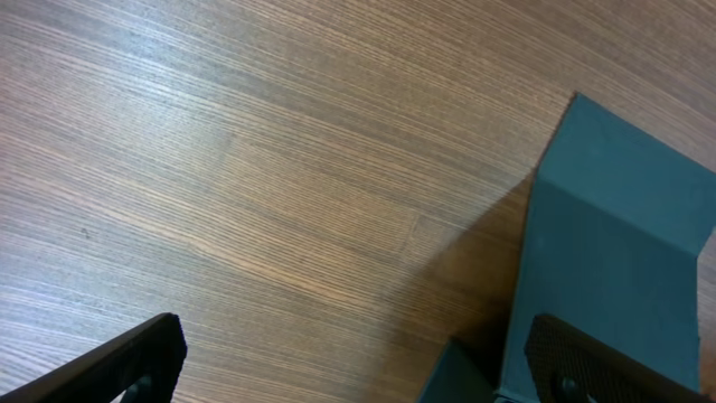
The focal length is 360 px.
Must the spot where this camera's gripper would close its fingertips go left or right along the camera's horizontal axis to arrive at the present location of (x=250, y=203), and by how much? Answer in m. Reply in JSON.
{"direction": "left", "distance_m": 0.086}

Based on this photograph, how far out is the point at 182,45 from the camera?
0.868 ft

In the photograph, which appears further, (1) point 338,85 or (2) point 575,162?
(2) point 575,162

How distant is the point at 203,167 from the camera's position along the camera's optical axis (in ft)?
0.92

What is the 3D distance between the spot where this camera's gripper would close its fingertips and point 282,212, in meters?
0.21

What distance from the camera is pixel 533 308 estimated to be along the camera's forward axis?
0.28m

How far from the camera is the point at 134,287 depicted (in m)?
0.29

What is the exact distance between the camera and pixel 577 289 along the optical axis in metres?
0.29

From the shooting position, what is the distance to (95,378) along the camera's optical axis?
65mm

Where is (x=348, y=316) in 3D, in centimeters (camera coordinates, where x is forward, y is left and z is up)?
(31.7, 0.9, -9.9)

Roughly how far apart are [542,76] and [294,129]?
211mm

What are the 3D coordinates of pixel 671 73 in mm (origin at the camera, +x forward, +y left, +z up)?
(318, -277, 115)

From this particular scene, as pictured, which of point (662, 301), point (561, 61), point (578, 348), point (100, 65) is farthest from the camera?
point (662, 301)

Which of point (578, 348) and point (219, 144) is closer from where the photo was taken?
point (578, 348)

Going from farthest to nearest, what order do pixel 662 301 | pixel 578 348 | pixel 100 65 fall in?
pixel 662 301, pixel 100 65, pixel 578 348

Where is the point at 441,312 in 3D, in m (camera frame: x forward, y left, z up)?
(0.328, -0.074, -0.100)

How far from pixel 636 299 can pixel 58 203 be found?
1.566 feet

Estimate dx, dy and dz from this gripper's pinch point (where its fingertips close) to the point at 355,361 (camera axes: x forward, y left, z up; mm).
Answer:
(229, 3, -108)

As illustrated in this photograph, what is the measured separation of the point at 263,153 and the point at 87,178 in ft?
0.43

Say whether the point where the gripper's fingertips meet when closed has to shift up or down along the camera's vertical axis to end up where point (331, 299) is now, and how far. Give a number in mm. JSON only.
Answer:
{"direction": "down", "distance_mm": 49}

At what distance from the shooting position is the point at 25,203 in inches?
10.53

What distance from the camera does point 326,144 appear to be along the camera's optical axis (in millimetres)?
290

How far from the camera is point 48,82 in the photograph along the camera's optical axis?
0.843 ft

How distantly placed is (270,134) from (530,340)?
237 millimetres

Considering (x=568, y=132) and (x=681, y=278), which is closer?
(x=568, y=132)

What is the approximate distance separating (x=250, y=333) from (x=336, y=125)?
18.8 centimetres

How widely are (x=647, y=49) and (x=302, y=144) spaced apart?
308 mm
